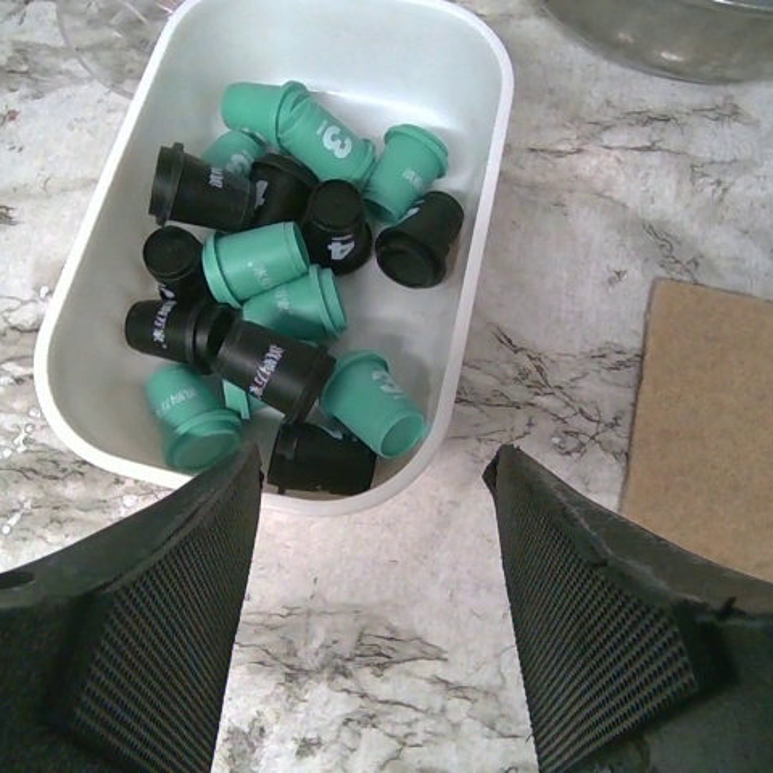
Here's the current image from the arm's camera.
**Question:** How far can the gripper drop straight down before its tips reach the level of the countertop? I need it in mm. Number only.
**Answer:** 148

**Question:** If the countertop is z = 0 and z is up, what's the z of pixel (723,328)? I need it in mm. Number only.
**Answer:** 0

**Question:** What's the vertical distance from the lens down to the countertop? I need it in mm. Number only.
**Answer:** 296

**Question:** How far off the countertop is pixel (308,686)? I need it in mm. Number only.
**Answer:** 0

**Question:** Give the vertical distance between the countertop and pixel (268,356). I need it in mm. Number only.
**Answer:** 61

